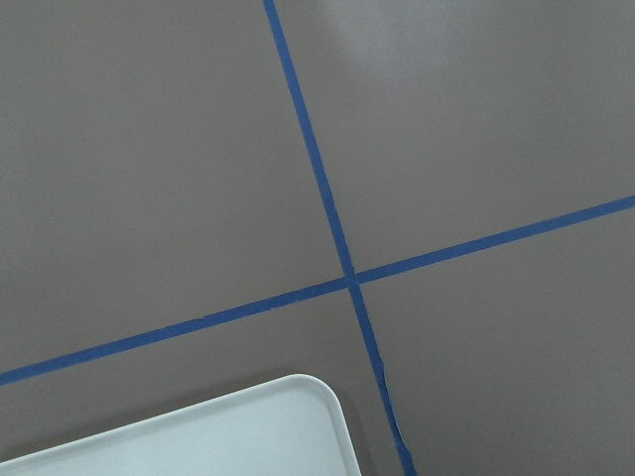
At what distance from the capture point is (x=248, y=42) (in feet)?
1.44

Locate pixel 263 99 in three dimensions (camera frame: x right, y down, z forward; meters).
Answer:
(-0.051, -0.131, 0.428)

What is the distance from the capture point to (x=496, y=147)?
1.376ft

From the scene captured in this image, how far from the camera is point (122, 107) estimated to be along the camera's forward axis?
0.43 meters

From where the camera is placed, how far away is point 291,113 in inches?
16.74

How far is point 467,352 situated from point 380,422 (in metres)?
0.09

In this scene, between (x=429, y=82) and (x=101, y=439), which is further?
(x=429, y=82)

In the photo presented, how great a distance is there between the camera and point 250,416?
0.38 metres

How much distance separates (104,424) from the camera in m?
0.38

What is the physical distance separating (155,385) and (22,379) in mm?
112

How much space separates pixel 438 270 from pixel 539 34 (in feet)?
0.82

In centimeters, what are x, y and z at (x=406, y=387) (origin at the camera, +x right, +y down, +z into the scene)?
(7.3, 12.1, 38.2)

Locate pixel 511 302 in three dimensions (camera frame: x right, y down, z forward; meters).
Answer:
(0.165, 0.053, 0.394)

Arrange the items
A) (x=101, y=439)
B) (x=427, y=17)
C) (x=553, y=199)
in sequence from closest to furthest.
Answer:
1. (x=101, y=439)
2. (x=553, y=199)
3. (x=427, y=17)

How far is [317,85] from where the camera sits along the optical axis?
16.94 inches

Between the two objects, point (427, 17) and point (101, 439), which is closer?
point (101, 439)

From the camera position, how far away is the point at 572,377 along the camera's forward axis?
38.3cm

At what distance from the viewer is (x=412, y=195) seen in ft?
1.35

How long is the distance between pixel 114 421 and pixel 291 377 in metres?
0.15

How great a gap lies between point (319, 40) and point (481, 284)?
270mm

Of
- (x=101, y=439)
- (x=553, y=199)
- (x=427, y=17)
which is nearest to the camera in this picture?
(x=101, y=439)

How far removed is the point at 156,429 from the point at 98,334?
9.3cm
